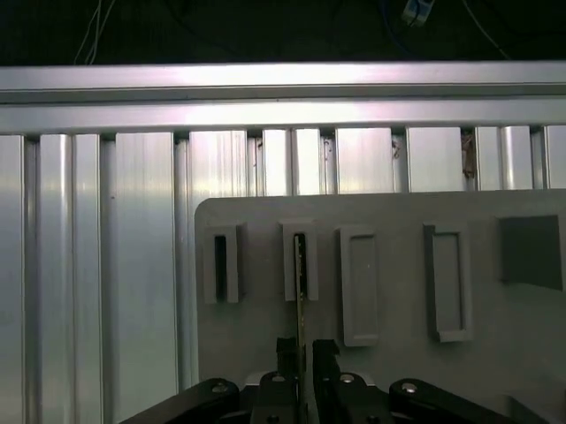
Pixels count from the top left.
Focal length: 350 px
Prompt: Estimate how far from the lens the surface at column 214, row 213 is. Answer in centimeters. Don't use digits.
Response: Eighteen centimetres

Prompt: Estimate how far from the lens the surface at column 297, row 206 is. Answer in centimeters. Don't use digits.
Response: Eighteen centimetres

Prompt: Estimate how far from the lens the surface at column 443, row 325 is. Answer in centimeters. Don't use digits.
Response: Seventeen centimetres

